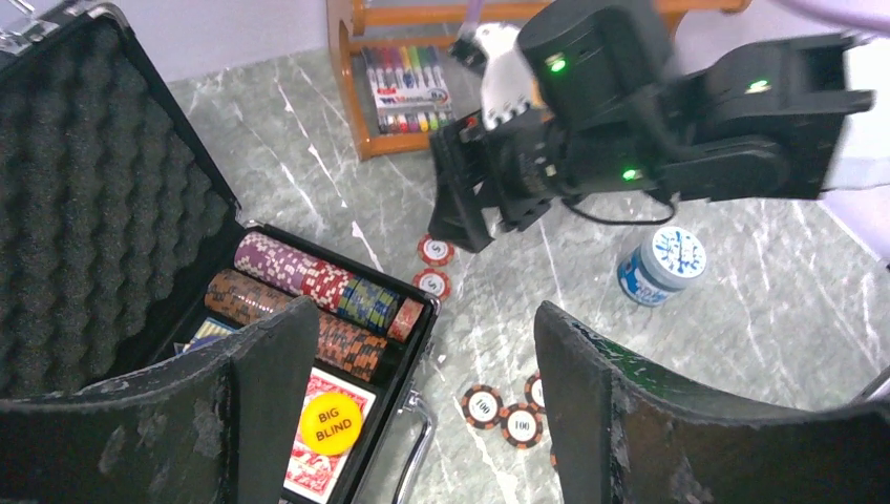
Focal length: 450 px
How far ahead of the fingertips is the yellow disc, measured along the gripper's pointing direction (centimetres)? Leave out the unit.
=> 4.9
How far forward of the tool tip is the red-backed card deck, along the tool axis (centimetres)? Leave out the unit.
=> 1.0
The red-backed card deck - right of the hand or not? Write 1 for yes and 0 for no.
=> 0
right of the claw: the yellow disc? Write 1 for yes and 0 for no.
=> 0
